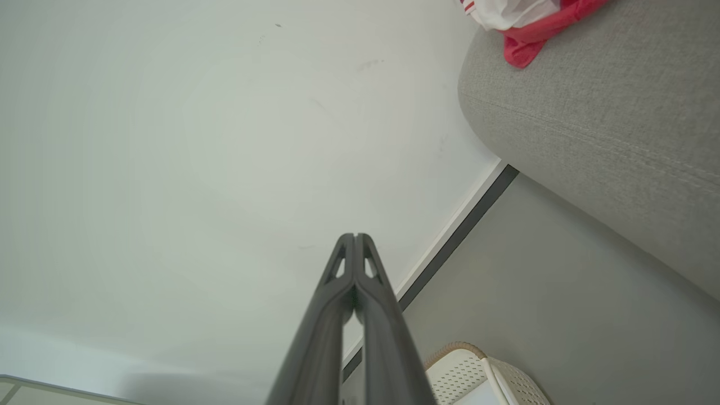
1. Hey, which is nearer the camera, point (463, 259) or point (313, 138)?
Point (313, 138).
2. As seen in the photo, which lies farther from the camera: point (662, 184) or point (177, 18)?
Point (177, 18).
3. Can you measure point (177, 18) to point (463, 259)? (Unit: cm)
78.1 cm.
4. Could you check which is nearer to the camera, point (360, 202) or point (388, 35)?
Point (388, 35).
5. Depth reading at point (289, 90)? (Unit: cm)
51.0 cm.
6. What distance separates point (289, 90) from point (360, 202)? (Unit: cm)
27.7 cm.
